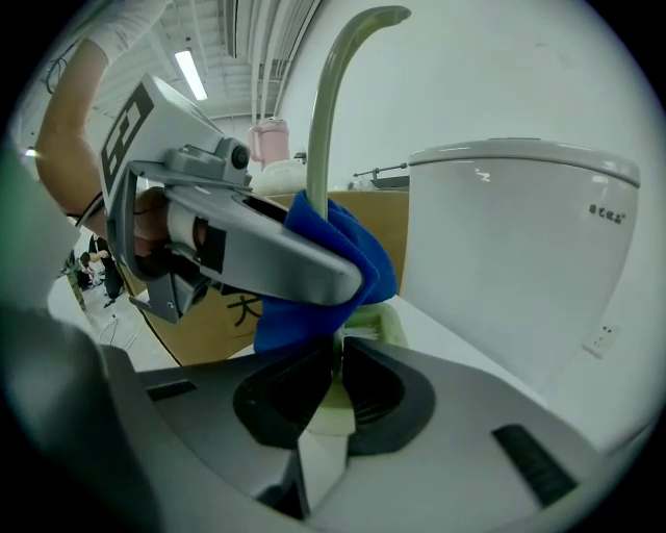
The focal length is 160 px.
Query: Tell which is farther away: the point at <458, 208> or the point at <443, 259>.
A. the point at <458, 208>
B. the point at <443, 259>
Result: B. the point at <443, 259>
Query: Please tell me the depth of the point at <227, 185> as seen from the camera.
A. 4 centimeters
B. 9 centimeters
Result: B. 9 centimeters
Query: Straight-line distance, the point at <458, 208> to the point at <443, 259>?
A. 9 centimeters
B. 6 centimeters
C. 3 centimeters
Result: A. 9 centimeters
